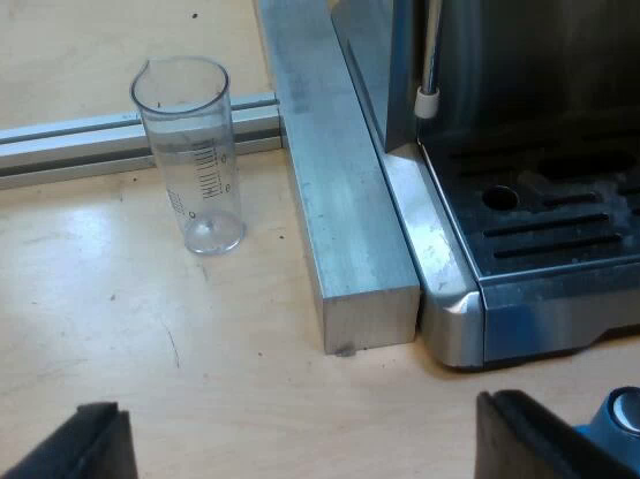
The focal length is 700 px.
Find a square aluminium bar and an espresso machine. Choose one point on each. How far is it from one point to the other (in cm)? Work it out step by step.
Square aluminium bar: at (340, 219), depth ≈ 38.8 cm
Espresso machine: at (531, 173), depth ≈ 39.3 cm
Offset across the image ≈ 10.9 cm
Depth offset = 39.3 - 38.8 = 0.5 cm
Distance = √(offset across the image² + depth offset²) = √(10.9² + 0.5²) = 10.9 cm
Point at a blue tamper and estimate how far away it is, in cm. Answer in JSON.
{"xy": [620, 417], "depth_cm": 28.2}
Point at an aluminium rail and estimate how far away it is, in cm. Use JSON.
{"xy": [46, 150], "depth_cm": 48.1}
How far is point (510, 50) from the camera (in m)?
0.383
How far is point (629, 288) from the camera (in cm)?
34.5
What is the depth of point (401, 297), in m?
0.359
